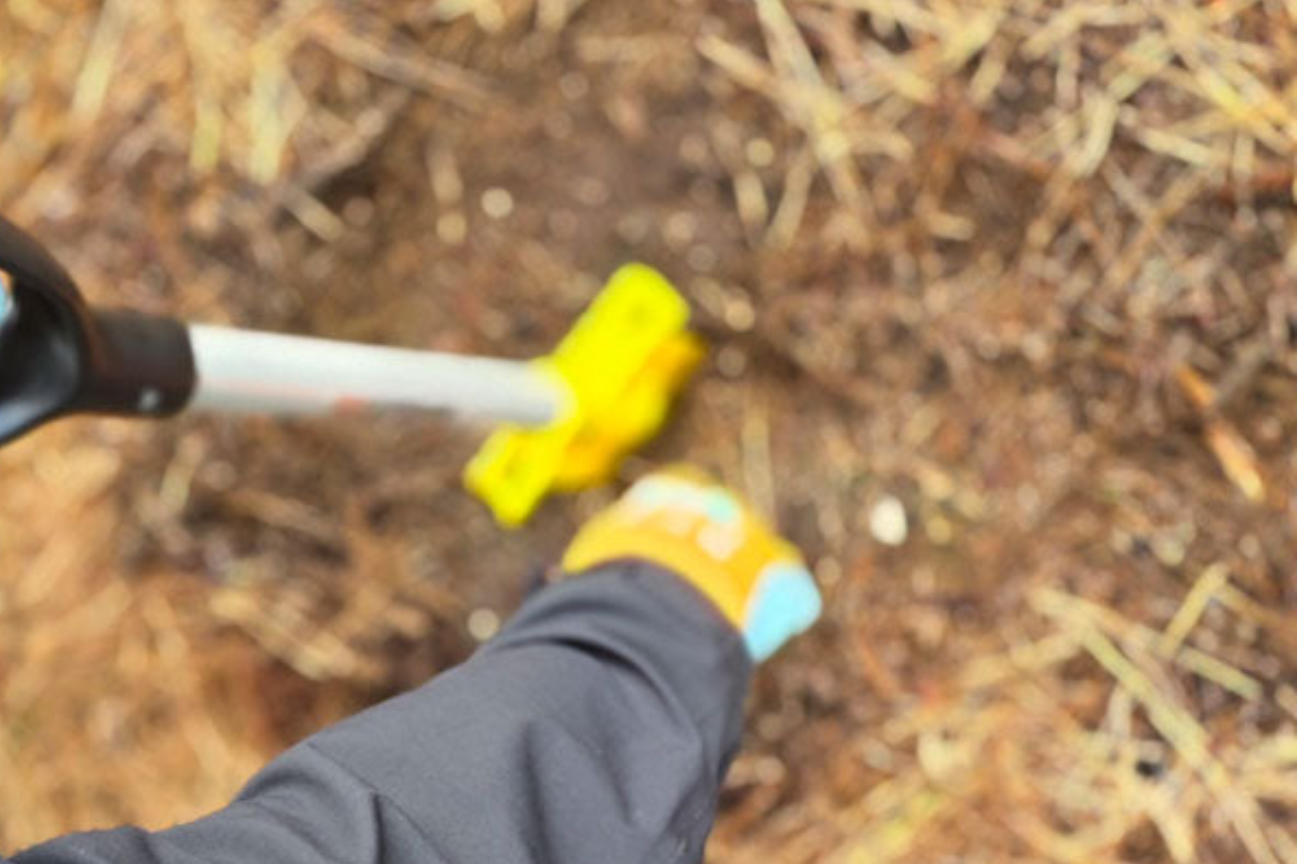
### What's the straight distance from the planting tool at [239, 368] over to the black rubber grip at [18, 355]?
Best guess: 13 centimeters.

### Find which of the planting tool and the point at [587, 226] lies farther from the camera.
the point at [587, 226]

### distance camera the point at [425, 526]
The depth is 151 centimeters.

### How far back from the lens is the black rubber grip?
Approximately 110 centimeters.

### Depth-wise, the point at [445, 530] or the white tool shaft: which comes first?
The white tool shaft sits closer.

